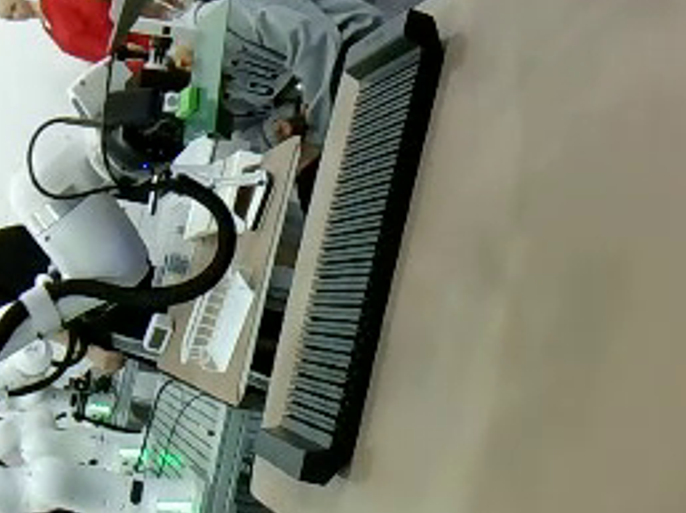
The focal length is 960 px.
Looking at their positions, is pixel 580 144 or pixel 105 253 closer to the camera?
pixel 580 144

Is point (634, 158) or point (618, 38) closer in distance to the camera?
point (634, 158)

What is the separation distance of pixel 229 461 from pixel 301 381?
3.827ft

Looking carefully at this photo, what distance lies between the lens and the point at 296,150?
2131 mm

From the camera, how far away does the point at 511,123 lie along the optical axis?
2.536 ft

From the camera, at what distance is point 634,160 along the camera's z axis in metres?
0.595

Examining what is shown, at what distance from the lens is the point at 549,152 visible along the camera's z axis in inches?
27.70

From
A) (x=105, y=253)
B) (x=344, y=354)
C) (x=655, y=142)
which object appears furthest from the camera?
(x=105, y=253)

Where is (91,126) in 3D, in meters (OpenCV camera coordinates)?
(-0.258, -0.137, 0.957)

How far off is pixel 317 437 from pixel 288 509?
0.520 ft

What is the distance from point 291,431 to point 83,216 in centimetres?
31.8

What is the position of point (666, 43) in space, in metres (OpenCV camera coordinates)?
(0.207, -0.144, 0.592)

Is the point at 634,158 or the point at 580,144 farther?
the point at 580,144

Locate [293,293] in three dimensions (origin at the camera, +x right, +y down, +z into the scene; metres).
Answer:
(-0.061, 0.045, 1.173)

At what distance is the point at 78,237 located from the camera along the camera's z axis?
993mm

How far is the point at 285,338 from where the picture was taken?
3.765 ft

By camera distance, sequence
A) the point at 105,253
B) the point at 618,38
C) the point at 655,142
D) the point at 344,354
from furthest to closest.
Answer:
1. the point at 105,253
2. the point at 344,354
3. the point at 618,38
4. the point at 655,142

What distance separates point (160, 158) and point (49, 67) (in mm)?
4841

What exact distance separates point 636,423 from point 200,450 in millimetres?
1824

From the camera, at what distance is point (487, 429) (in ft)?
2.229

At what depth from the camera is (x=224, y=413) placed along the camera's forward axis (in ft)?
6.984

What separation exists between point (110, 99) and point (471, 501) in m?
0.525

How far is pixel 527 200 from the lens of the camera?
713 millimetres
